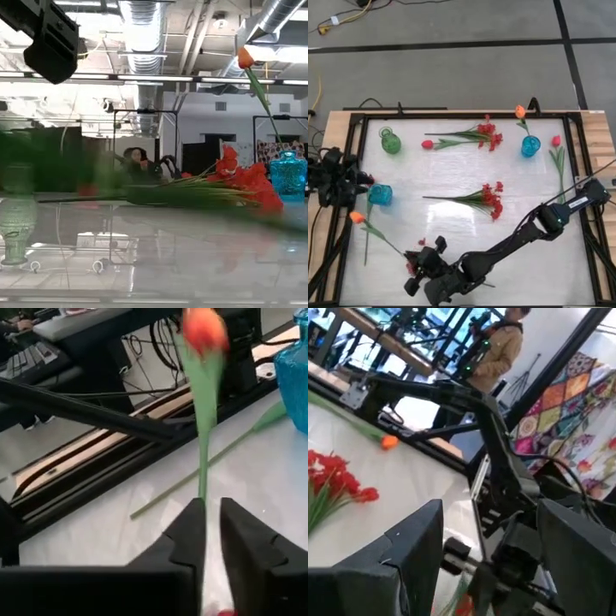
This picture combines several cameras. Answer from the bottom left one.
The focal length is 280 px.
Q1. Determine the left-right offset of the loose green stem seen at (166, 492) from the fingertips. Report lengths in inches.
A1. Left 1.3 inches.

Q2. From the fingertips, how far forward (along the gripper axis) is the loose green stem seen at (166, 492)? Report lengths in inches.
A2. 7.2 inches.

